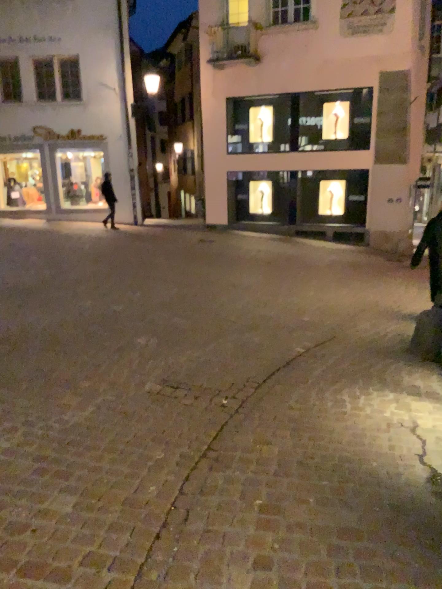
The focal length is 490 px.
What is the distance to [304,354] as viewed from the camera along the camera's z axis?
4.43 meters

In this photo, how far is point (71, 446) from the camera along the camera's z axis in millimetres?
2582

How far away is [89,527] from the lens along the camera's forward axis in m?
1.97

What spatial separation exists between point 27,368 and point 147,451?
155cm

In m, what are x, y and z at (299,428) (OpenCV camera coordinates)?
(0.47, 0.83, 2.91)

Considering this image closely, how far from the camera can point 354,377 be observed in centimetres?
383

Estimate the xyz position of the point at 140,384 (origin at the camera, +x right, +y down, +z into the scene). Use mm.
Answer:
(-566, 684, 3512)

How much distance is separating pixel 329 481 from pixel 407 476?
1.26ft

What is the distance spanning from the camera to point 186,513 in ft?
6.86

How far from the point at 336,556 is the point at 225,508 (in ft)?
1.67

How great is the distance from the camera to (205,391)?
137 inches

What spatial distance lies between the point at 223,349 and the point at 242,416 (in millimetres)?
1365

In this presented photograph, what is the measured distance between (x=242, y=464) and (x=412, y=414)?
127 cm

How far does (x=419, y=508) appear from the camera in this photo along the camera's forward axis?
6.90 feet

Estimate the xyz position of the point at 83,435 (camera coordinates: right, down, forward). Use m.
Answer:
(-0.75, 0.81, 2.71)

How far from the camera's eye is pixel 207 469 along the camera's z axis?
95.9 inches

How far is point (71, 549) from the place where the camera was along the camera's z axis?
6.05 feet
